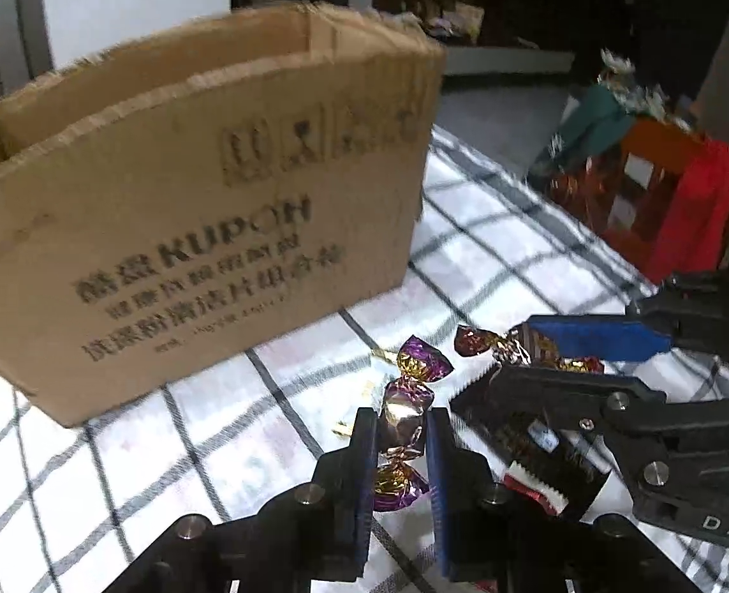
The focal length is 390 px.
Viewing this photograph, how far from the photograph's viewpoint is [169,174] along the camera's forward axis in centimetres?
11.5

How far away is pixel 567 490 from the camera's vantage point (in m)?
0.15

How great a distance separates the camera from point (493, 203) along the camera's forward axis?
312 millimetres

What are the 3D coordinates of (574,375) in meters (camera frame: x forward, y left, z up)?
(0.110, -0.067, -0.025)

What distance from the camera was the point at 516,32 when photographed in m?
2.28

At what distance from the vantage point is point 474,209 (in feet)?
1.00

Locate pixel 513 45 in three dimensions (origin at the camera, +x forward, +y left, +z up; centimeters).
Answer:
(225.8, -101.3, 184.0)

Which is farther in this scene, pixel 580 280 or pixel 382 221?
pixel 580 280

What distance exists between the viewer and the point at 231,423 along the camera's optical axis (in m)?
0.19

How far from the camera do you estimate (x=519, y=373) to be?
122 mm

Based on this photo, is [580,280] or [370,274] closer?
[370,274]

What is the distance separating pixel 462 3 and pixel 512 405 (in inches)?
108.35

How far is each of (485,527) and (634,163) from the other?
532 mm

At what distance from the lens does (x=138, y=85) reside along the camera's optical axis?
18.9 centimetres

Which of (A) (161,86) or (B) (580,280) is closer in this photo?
(A) (161,86)

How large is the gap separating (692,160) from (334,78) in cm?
52.4

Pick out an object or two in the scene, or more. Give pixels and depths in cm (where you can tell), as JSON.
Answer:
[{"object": "purple foil candy", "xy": [404, 419], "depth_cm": 11.4}, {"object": "red-wrapped candy", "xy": [533, 494]}, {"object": "open cardboard box", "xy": [169, 244], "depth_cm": 13.4}]

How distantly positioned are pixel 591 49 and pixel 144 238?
410.9 centimetres
